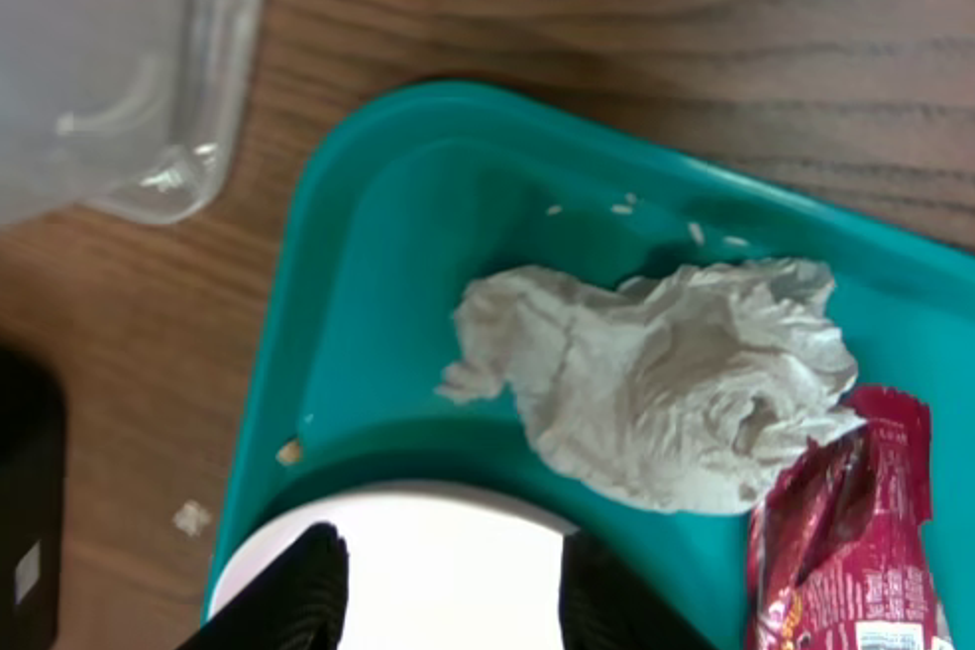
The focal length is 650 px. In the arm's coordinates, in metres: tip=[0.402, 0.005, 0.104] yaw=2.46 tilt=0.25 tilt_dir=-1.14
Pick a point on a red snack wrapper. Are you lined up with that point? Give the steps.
Red snack wrapper: pixel (847, 627)
Where the gripper would land: (522, 358)
Offset right in the image: about 0.097 m
Offset up in the image: about -0.078 m
Image right, in the arm's axes = (cos(yaw), sin(yaw)) = (cos(2.46), sin(2.46)) = (-0.777, 0.630)
Image up, in the arm's axes = (-sin(yaw), cos(yaw)) = (-0.630, -0.777)
Move = offset right * image right + offset up * image up = 0.097 * (-0.777, 0.630) + (-0.078) * (-0.630, -0.777) = (-0.026, 0.122) m
Target = tip + move = (0.402, 0.005) + (-0.026, 0.122) = (0.376, 0.127) m
Length of the move = sqrt((-0.026)^2 + 0.122^2) = 0.125 m
Lined up (within 0.02 m)? 0.125 >= 0.02, so no
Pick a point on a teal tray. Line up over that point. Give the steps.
Teal tray: pixel (442, 169)
Where the gripper would land: (522, 358)
Offset right in the image: about -0.027 m
Offset up in the image: about 0.045 m
Image right, in the arm's axes = (cos(yaw), sin(yaw)) = (cos(2.46), sin(2.46)) = (-0.777, 0.630)
Image up, in the arm's axes = (-sin(yaw), cos(yaw)) = (-0.630, -0.777)
Move = offset right * image right + offset up * image up = -0.027 * (-0.777, 0.630) + 0.045 * (-0.630, -0.777) = (-0.007, -0.052) m
Target = tip + move = (0.402, 0.005) + (-0.007, -0.052) = (0.395, -0.047) m
Length of the move = sqrt((-0.007)^2 + (-0.052)^2) = 0.052 m
Lined up before moving (within 0.02 m)? 0.052 >= 0.02, so no
